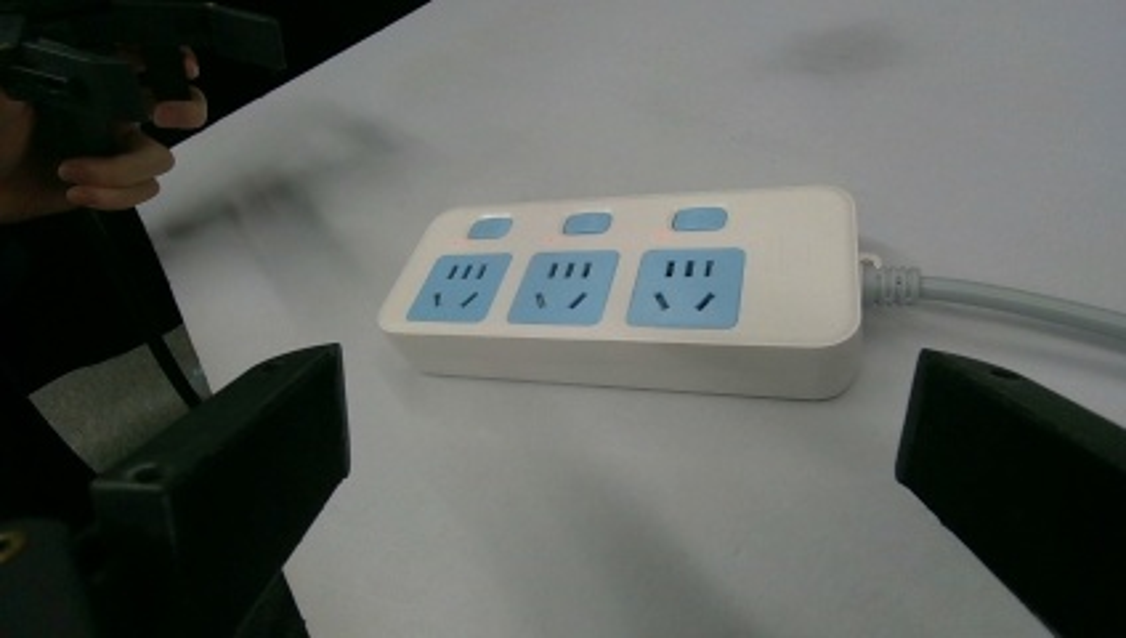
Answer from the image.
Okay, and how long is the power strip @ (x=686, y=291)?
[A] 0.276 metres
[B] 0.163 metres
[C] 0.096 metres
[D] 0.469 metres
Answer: [B] 0.163 metres
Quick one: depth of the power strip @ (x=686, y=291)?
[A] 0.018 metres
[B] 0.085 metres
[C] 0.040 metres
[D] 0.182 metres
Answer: [D] 0.182 metres
